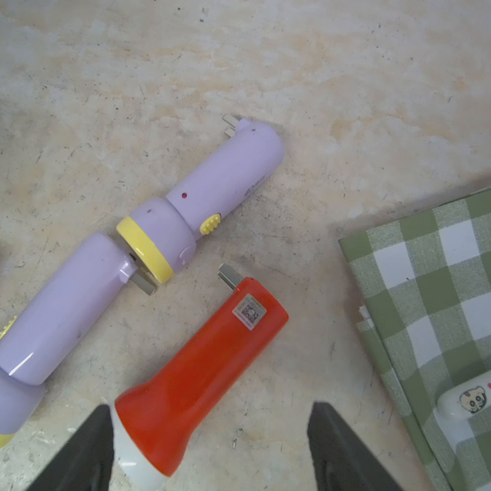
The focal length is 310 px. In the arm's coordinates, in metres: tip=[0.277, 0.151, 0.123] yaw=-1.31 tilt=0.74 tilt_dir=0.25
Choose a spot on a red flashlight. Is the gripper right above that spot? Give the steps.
Red flashlight: at (200, 370)
Going straight down, the gripper lands at: (216, 374)
Offset right in the image ≈ -0.009 m
Offset up in the image ≈ 0.002 m
Image right, in the arm's axes = (cos(yaw), sin(yaw)) = (cos(-1.31), sin(-1.31)) = (0.258, -0.966)
Image up, in the arm's axes = (-sin(yaw), cos(yaw)) = (0.966, 0.258)
Move = offset right × image right + offset up × image up = -0.009 × (0.258, -0.966) + 0.002 × (0.966, 0.258) = (0.000, 0.009) m
New position = tip + move = (0.277, 0.151) + (0.000, 0.009) = (0.277, 0.160) m
Distance to move = √(0.000² + 0.009²) = 0.009 m
Lined up (within 0.02 m)? 0.009 < 0.02, so yes
